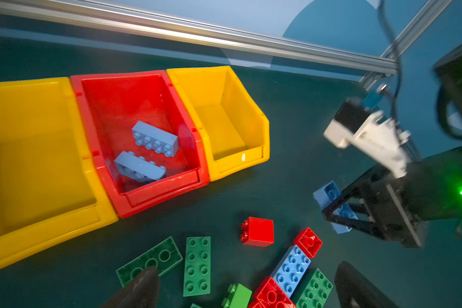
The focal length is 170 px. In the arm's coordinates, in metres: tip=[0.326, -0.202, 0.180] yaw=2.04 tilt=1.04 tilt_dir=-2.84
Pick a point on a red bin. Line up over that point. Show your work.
Red bin: pixel (117, 99)
Where the gripper would land: (209, 276)
Error right in the image ≈ -0.163 m
Error up in the image ≈ 0.216 m
Image right, in the arm's axes = (cos(yaw), sin(yaw)) = (cos(2.04), sin(2.04)) = (-0.452, 0.892)
Image up, in the arm's axes = (-sin(yaw), cos(yaw)) = (-0.892, -0.452)
Move = error right · image right + error up · image up = -0.163 · (-0.452, 0.892) + 0.216 · (-0.892, -0.452) = (-0.119, -0.243) m
New position = tip + move = (0.326, -0.202) + (-0.119, -0.243) = (0.207, -0.445) m
Length of the move = √((-0.119)² + (-0.243)²) = 0.271 m
Lined up already (within 0.02 m)? 0.271 ≥ 0.02, so no
